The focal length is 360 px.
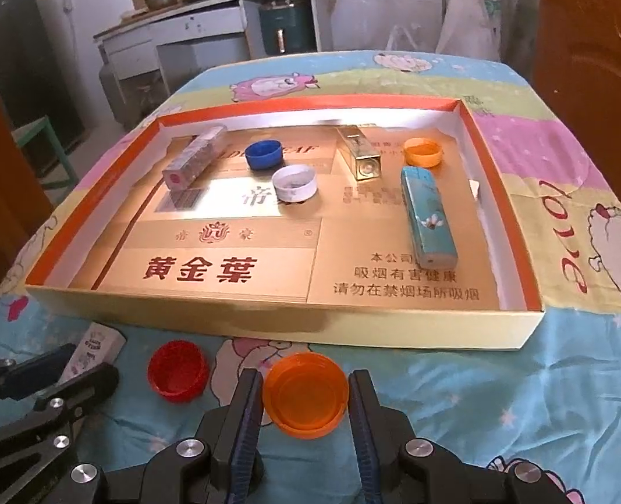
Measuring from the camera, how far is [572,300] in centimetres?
16.5

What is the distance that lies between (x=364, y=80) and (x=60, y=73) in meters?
2.732

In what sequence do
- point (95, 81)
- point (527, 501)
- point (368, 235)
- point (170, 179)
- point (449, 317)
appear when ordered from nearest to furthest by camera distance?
1. point (527, 501)
2. point (449, 317)
3. point (368, 235)
4. point (170, 179)
5. point (95, 81)

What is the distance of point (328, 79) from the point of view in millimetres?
434

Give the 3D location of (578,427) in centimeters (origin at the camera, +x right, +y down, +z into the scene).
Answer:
(12.5, 7.7, 11.7)

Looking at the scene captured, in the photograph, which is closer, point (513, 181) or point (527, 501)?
point (527, 501)

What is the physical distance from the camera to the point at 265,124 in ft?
1.076

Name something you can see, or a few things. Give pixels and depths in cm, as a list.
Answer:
- orange cap (307, 403): 11.4 cm
- kitchen counter (210, 17): 135.8 cm
- cartoon-print cloth (577, 371): 13.6 cm
- tray (286, 322): 15.7 cm

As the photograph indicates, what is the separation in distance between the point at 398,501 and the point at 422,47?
4.726 ft

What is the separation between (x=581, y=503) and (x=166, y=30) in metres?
1.979

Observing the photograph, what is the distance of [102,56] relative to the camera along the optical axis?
5.366 feet

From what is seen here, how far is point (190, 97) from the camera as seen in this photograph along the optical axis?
46.8cm

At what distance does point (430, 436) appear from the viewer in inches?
5.08

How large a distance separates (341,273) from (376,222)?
4.5 cm

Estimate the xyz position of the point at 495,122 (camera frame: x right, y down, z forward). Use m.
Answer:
(0.190, -0.139, 0.322)

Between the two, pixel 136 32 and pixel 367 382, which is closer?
pixel 367 382

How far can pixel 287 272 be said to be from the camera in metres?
0.202

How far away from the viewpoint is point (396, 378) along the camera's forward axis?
5.91 inches
